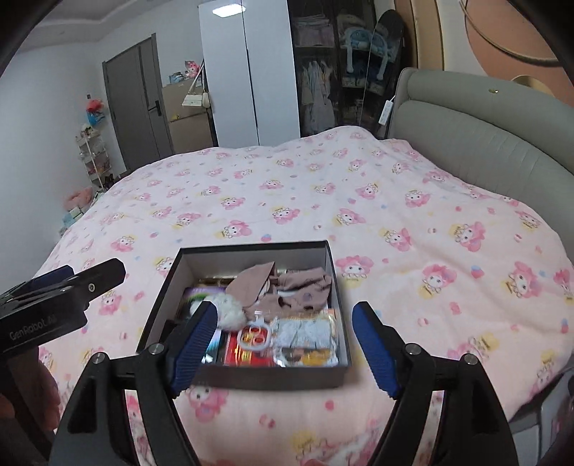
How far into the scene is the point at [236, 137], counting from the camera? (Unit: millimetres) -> approximately 1826 mm
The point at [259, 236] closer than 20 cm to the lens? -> no
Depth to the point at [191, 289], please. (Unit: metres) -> approximately 0.42 m
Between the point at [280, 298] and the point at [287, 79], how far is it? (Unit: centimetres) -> approximately 187 cm
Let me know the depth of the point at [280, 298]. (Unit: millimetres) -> approximately 364 mm
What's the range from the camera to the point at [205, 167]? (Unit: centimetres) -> approximately 102 cm
